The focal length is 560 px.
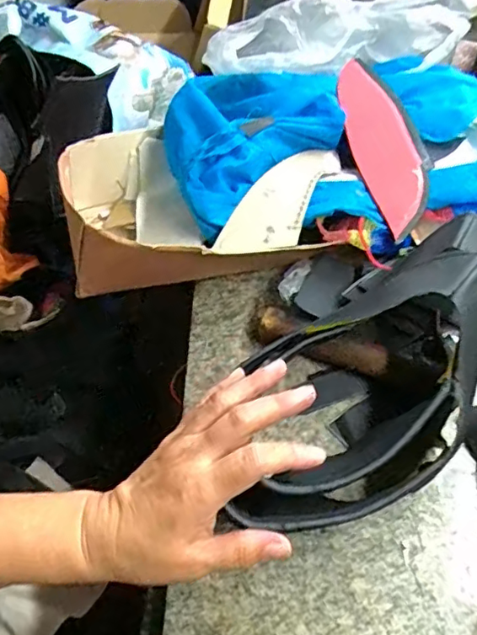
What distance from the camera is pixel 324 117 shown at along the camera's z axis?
0.547 meters

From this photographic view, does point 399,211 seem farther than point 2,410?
No

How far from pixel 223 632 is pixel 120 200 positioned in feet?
1.432

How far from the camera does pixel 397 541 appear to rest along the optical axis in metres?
0.437

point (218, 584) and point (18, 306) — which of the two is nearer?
point (218, 584)

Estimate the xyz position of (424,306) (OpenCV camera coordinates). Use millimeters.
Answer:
(171, -11, 512)

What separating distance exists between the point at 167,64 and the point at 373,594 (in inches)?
28.20

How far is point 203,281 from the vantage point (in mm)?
557

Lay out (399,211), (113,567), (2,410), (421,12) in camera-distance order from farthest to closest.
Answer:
(2,410) > (421,12) > (399,211) > (113,567)

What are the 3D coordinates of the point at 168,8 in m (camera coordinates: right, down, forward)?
(-0.144, -0.642, 1.141)

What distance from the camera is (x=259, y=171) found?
534 millimetres

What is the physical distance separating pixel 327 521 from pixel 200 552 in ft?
0.308

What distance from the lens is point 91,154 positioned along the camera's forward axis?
0.603 metres

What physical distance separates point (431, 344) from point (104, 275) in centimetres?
30.0

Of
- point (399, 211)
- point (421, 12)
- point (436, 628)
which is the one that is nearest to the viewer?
point (436, 628)

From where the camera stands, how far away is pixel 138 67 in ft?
2.467

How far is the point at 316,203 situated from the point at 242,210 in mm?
69

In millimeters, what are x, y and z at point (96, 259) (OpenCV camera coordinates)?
(-127, -52, 504)

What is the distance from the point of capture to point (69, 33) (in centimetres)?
78.1

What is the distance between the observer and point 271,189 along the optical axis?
0.529 m

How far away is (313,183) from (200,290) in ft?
0.493

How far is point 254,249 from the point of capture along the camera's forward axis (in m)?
0.491

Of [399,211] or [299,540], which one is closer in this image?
[299,540]
